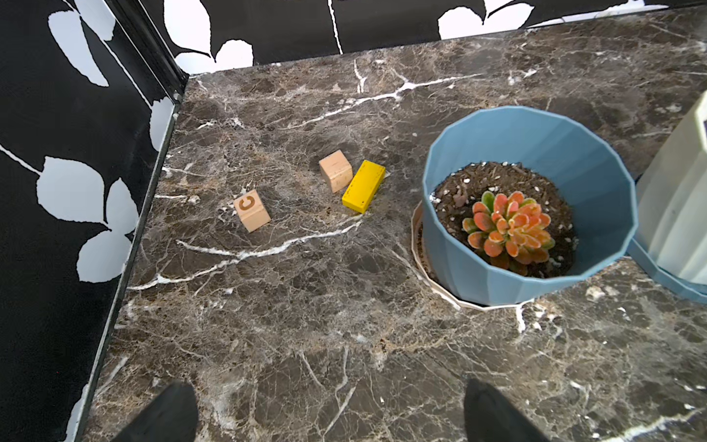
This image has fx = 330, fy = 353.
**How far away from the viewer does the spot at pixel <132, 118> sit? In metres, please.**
about 0.460 metres

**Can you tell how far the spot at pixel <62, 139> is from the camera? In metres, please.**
about 0.351 metres

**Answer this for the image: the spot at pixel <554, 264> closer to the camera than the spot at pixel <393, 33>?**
yes

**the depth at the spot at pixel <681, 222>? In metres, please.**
about 0.277 metres

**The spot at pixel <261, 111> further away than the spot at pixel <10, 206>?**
yes

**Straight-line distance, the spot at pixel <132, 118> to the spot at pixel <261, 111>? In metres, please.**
about 0.193 metres

